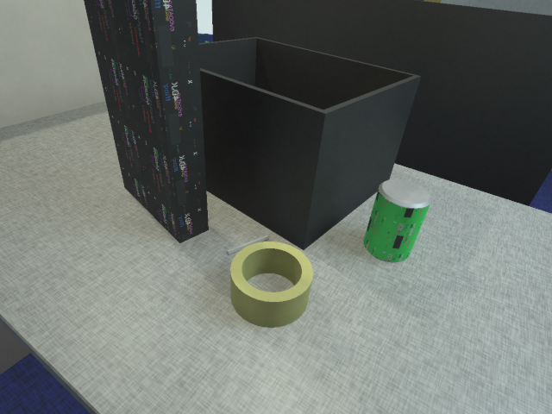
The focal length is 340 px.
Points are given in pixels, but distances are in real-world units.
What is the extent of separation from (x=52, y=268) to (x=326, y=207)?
0.40 m

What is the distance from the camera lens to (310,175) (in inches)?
18.13

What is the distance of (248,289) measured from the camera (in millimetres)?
399

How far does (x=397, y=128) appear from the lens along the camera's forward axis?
0.62m

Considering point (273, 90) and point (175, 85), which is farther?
point (273, 90)

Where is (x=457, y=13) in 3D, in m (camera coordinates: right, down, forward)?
(0.453, -0.484, 0.849)

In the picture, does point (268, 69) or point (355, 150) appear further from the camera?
point (268, 69)

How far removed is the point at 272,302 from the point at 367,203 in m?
0.34

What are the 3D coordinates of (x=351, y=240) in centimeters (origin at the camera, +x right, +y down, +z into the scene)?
(12.4, 5.5, 56.1)

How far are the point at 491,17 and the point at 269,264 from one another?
0.82 metres

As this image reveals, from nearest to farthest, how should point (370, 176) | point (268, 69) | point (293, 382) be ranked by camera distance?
1. point (293, 382)
2. point (370, 176)
3. point (268, 69)

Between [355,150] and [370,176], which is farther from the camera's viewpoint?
[370,176]

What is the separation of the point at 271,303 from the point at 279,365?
0.220 ft

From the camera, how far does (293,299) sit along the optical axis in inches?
15.54

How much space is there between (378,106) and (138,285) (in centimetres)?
42.8

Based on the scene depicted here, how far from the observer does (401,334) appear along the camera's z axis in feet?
1.38

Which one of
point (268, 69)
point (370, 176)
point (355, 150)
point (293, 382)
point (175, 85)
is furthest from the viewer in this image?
point (268, 69)

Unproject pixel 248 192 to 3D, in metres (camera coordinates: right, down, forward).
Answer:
(-0.045, -0.024, 0.565)

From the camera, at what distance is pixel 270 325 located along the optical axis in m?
0.41

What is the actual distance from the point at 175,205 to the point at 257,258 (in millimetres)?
139

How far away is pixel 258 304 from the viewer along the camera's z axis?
0.39 m

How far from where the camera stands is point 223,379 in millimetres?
358

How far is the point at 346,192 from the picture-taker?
1.853ft
